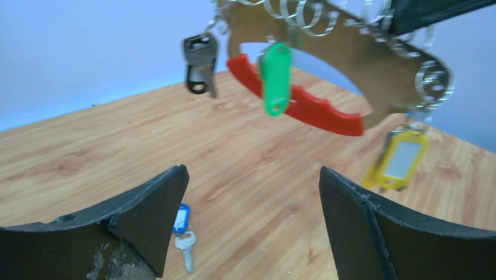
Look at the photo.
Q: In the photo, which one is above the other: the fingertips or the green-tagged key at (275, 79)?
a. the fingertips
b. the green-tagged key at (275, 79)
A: b.
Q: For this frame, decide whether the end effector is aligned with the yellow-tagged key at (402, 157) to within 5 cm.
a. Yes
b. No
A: b.
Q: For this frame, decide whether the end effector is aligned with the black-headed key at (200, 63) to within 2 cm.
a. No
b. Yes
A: a.
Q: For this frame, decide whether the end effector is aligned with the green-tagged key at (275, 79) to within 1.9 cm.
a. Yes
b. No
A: b.
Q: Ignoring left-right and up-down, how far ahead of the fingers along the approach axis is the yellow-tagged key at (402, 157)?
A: 1.6 cm
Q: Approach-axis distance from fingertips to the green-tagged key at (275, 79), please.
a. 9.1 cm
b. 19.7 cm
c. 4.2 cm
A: c.
